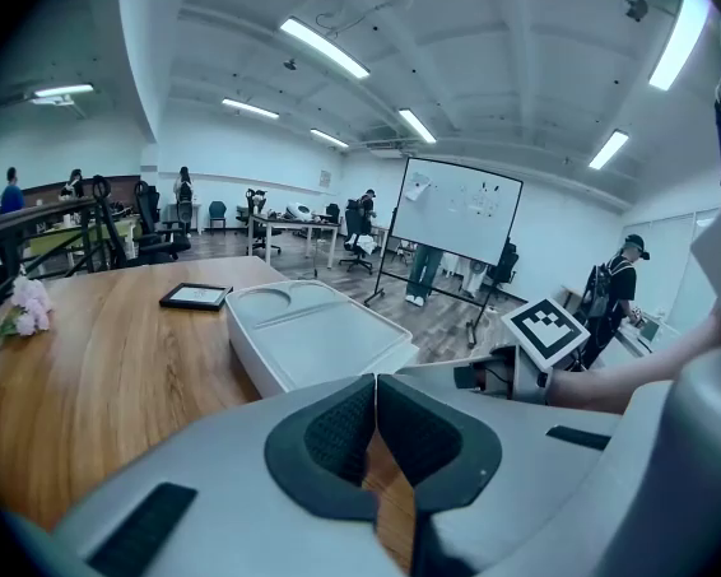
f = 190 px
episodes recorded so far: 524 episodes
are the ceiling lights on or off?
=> they're on
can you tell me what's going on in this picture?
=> a gripper is held over a wooden table with a white container, a small dark frame and pink flowers, while several people stand around a big room with desks, chairs and a whiteboard.
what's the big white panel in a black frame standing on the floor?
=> it's a whiteboard on a rolling stand.
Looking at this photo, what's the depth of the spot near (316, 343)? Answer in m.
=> Roughly 0.24 meters
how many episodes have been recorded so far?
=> 524 episodes have been recorded so far.
